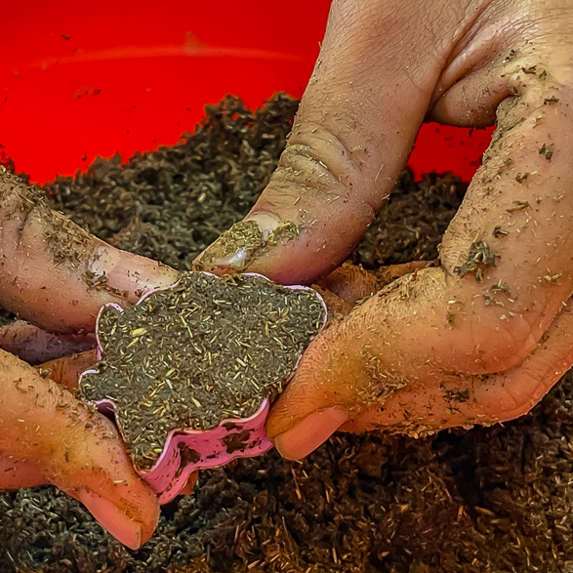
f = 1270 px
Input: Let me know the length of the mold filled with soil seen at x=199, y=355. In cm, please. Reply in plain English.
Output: Approximately 4.7 centimeters.
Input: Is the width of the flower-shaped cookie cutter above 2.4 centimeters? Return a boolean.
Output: True
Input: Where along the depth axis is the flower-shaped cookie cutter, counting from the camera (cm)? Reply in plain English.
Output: The depth is 23.9 centimeters.
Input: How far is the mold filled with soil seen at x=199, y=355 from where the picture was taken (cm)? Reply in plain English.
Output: Looks like 23.7 centimeters.
